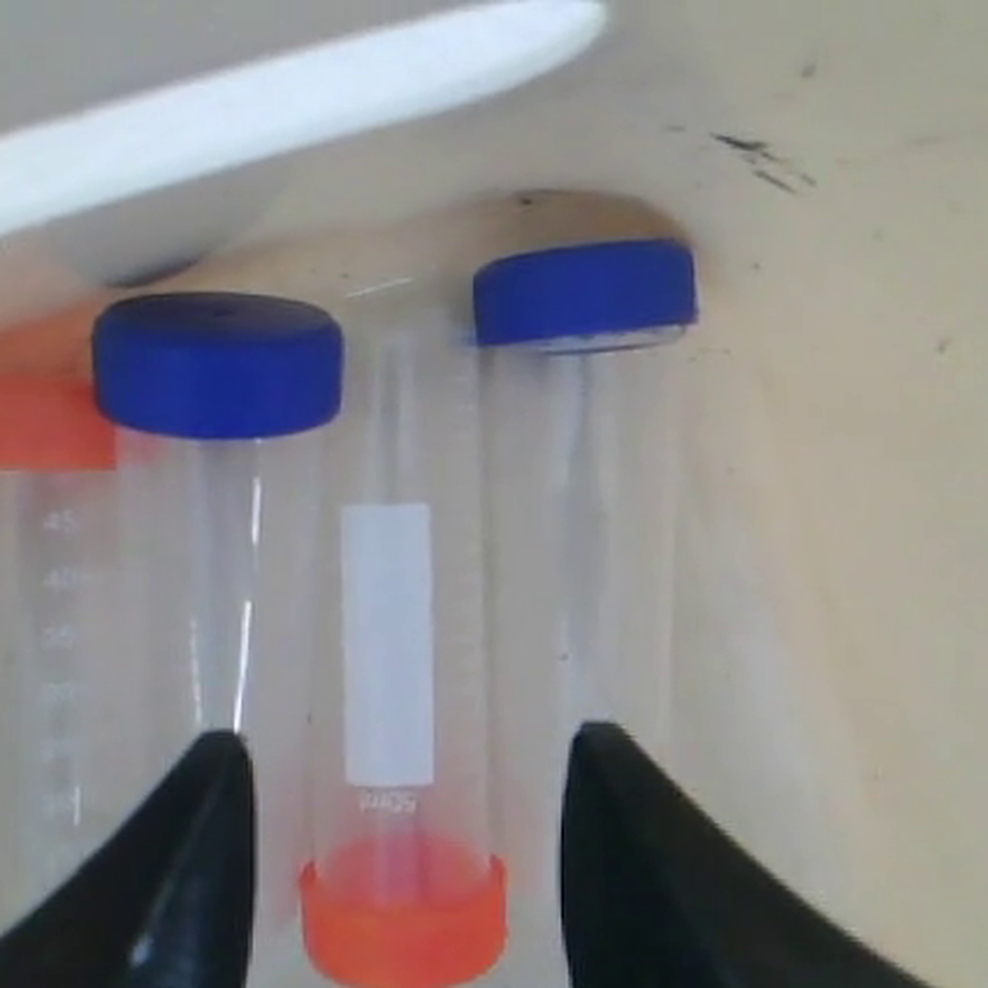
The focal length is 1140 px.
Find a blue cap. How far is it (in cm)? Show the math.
Position in the image: (189, 365)
Edge pixels: (96, 366), (342, 366)
Span in the image = 342 − 96 = 246 px
Physical span ≈ 3.3 cm
Depth = focal length × physical span ÷ span in the image = 1140 × 3.3 ÷ 246 = 15.3 cm
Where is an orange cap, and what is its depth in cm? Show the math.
Position in the image: (434, 940)
Edge pixels: (305, 919), (504, 911)
Span in the image = √((504 − 305)² + (919 − 911)²) = 199 px
Physical span ≈ 3.3 cm
Depth = focal length × physical span ÷ span in the image = 1140 × 3.3 ÷ 199 = 18.9 cm
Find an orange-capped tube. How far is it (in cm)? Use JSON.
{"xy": [404, 880], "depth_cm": 19.0}
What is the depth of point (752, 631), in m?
0.20
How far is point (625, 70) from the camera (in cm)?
10.4
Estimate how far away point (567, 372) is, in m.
0.19
